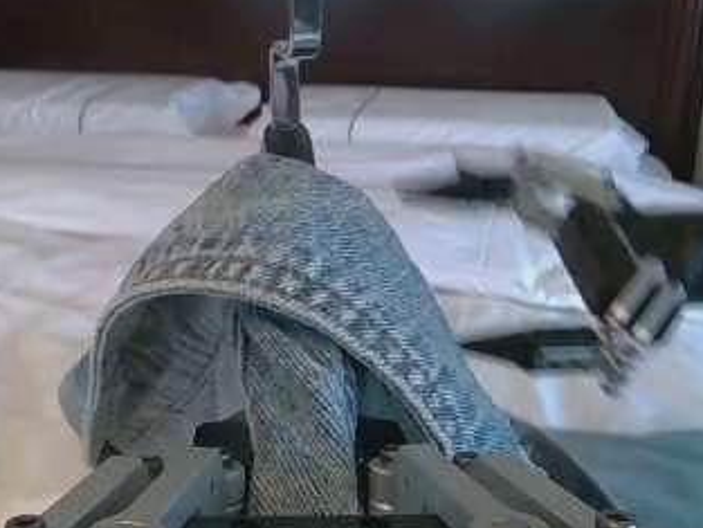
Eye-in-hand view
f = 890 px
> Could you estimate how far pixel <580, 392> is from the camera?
Around 785 mm.
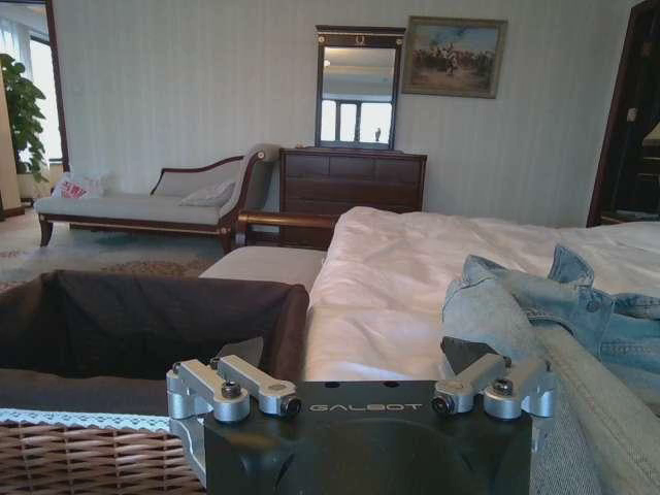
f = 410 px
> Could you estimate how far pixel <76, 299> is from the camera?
Around 657 mm.
